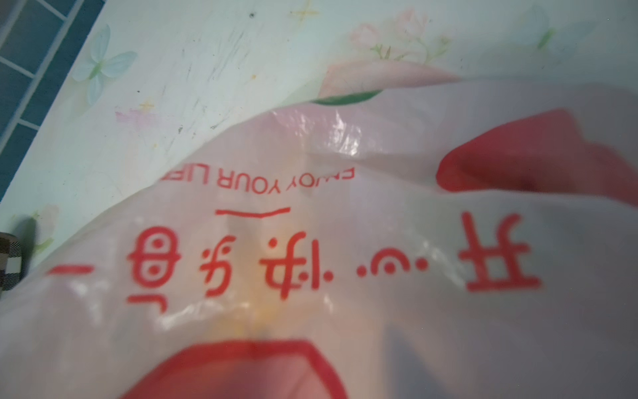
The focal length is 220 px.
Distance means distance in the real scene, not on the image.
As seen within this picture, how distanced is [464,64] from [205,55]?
27.7cm

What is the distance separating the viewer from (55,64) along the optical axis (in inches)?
12.89

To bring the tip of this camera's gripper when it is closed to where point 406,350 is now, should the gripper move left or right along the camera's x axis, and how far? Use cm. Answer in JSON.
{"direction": "right", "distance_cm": 3.6}

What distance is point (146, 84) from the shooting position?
28.8 centimetres

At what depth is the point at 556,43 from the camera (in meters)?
0.163

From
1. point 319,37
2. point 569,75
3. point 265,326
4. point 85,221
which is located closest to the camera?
point 265,326

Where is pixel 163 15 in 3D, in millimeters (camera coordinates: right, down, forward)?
(-218, -245, 311)

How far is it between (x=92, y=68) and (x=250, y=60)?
272 mm

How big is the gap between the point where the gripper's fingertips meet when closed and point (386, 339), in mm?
30

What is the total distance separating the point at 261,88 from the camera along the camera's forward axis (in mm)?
233

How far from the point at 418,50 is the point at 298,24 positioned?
0.131 m

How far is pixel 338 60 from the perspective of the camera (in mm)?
215

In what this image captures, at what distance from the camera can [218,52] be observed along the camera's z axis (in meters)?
0.264

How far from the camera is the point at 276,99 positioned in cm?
22.5

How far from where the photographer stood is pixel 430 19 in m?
0.196

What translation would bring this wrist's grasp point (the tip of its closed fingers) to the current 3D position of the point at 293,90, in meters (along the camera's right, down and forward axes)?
(-0.027, -0.156, 0.126)

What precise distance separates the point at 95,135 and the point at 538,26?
479 millimetres

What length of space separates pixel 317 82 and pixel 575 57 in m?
0.192

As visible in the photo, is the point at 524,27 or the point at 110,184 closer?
the point at 524,27

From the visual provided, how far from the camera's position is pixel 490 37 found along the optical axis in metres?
0.177

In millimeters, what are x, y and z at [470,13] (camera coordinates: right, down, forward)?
(126, -149, 187)

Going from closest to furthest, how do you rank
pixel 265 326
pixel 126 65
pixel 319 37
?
1. pixel 265 326
2. pixel 319 37
3. pixel 126 65

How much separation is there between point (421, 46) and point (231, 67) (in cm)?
19.7

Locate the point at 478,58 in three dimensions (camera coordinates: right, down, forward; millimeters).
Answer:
(125, -107, 176)

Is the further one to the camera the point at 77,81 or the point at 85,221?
the point at 77,81

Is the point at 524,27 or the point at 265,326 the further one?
the point at 524,27
